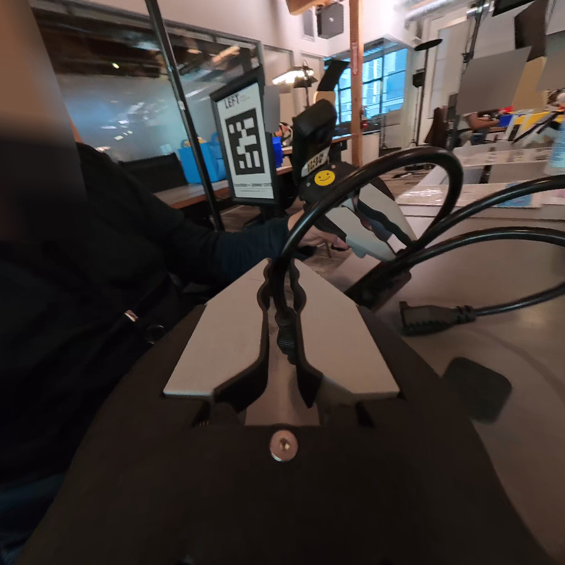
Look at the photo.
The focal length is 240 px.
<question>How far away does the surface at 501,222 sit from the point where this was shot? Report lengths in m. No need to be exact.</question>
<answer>Approximately 0.4 m</answer>
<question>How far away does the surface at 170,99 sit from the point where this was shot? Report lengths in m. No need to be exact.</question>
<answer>Approximately 3.6 m</answer>
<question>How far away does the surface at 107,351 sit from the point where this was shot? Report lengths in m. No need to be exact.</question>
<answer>Approximately 0.3 m</answer>
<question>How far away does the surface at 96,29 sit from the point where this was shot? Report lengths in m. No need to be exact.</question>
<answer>Approximately 2.7 m</answer>
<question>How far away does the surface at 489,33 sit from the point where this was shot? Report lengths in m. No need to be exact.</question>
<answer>Approximately 4.0 m</answer>
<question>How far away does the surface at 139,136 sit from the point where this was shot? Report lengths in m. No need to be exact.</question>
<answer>Approximately 3.5 m</answer>
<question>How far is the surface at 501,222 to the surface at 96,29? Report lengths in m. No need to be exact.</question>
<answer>Approximately 4.4 m</answer>
